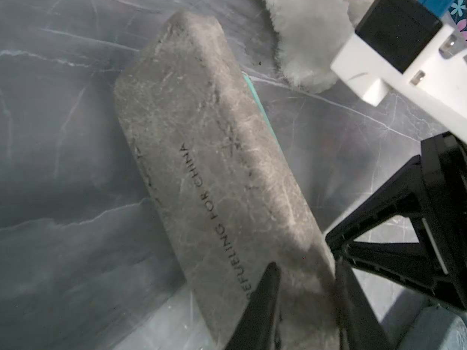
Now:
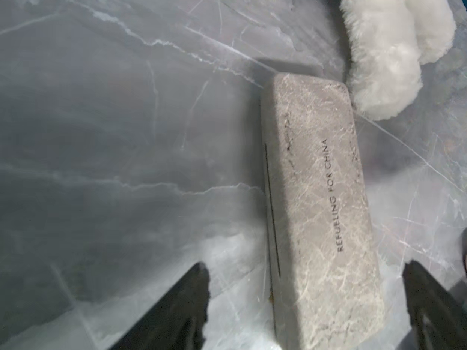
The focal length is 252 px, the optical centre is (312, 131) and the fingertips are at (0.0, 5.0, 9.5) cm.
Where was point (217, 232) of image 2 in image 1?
[118, 262]
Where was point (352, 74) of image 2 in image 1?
[279, 46]
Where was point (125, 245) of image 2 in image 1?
out of view
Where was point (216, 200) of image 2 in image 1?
[113, 225]
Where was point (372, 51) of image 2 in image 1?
[290, 15]
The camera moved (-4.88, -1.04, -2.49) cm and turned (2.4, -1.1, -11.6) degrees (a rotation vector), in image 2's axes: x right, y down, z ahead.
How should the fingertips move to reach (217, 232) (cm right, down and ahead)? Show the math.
In image 1: (118, 262)
Lens distortion: small
Corrected for the turn = (118, 262) rotated by (-2.4, 1.1, 11.6) degrees = (99, 232)
Shift in x = 99 - 217 = -118 px
Pixels from centre = 99 - 312 = -213 px
Depth = (focal length * move right - pixels from centre * move ahead) / shift = (252 * (-4.88) - (-213) * (-2.49)) / (-118) = (-1229.76 - 530.37) / (-118) = -1760.13 / (-118) = 14.9 cm
Right of the camera ≈ -5.6 cm
Down from the camera ≈ 5.6 cm
From the fingertips = (right, down, depth) - fingertips = (-5.6, 5.6, 14.9) - (0.0, 5.0, 9.5) = (-5.6, 0.6, 5.4) cm
Between the fingers? no
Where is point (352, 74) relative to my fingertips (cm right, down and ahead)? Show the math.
In image 1: (279, 46)
Lens distortion: small
Corrected for the turn = (279, 46) rotated by (-2.4, 1.1, 11.6) degrees = (301, 53)
Shift in x = 301 - 352 = -51 px
Pixels from centre = 301 - 312 = -11 px
Depth = (focal length * move right - pixels from centre * move ahead) / shift = (252 * (-4.88) - (-11) * (-2.49)) / (-51) = (-1229.76 - 27.39) / (-51) = -1257.15 / (-51) = 24.7 cm
Right of the camera ≈ 3.9 cm
Down from the camera ≈ -5.2 cm
From the fingertips = (right, down, depth) - fingertips = (3.9, -5.2, 24.7) - (0.0, 5.0, 9.5) = (3.9, -10.2, 15.2) cm
Between the fingers? no
